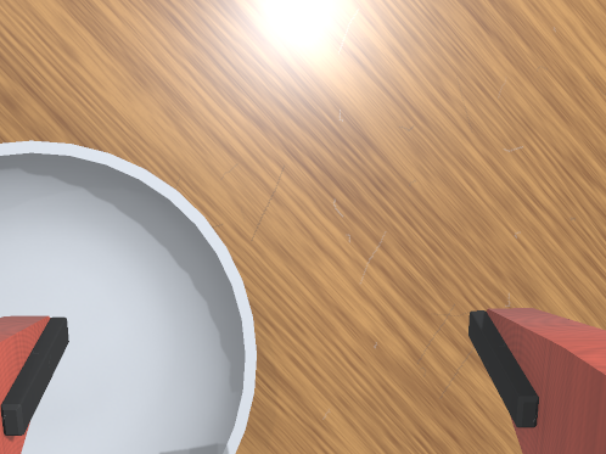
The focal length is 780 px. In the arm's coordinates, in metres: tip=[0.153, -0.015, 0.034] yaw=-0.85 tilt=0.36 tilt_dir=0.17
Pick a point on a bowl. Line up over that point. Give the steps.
Bowl: pixel (54, 258)
Where the gripper would land: (195, 260)
Gap right in the picture ≈ -0.038 m
Gap up in the picture ≈ 0.000 m
Picture right, in the arm's axes = (cos(yaw), sin(yaw)) = (cos(-0.85), sin(-0.85)) = (0.660, -0.751)
Picture up, in the arm's axes = (-sin(yaw), cos(yaw)) = (0.751, 0.660)
Move = gap right × picture right + gap up × picture up = -0.038 × (0.660, -0.751) + 0.000 × (0.751, 0.660) = (-0.025, 0.029) m
Target = tip + move = (0.153, -0.015) + (-0.025, 0.029) = (0.128, 0.014) m
Length of the move = √((-0.025)² + 0.029²) = 0.038 m
Lined up before moving (within 0.02 m)? 0.038 ≥ 0.02, so no
